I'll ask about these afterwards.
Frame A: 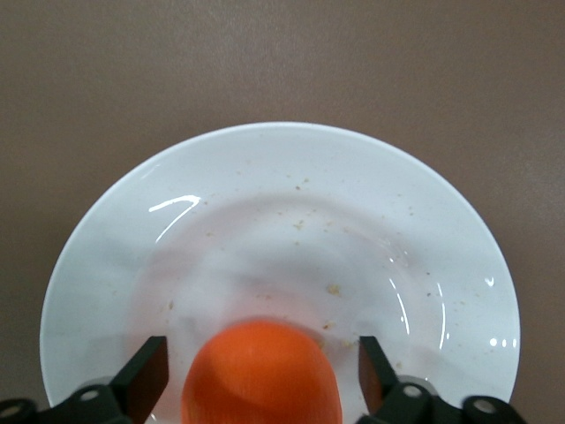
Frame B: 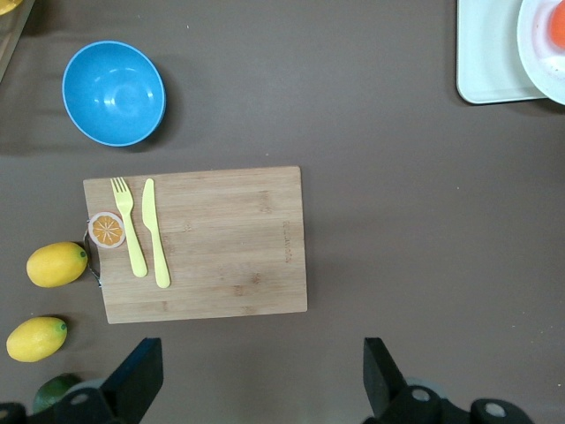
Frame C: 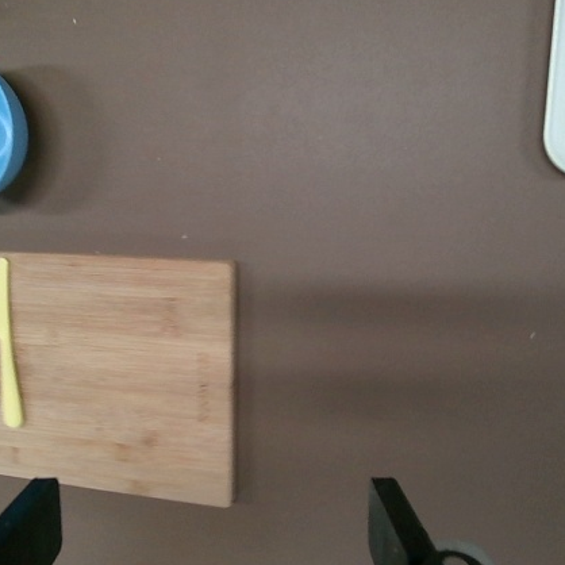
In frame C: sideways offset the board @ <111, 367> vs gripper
12.2 cm left.
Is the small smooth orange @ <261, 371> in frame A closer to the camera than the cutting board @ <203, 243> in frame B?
Yes.
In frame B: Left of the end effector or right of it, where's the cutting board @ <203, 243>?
Left.
